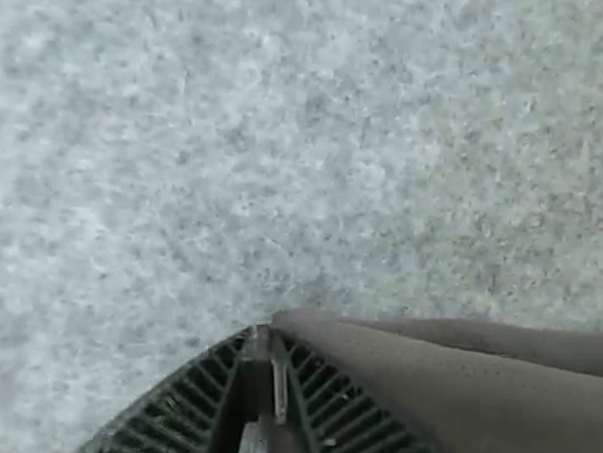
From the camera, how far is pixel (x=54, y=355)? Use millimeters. 120
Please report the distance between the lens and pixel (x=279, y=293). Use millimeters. 124
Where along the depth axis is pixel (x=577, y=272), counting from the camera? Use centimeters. 13
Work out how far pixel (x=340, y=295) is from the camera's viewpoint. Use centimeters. 12
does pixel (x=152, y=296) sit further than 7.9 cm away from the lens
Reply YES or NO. YES
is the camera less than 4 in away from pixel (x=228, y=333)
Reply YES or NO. NO
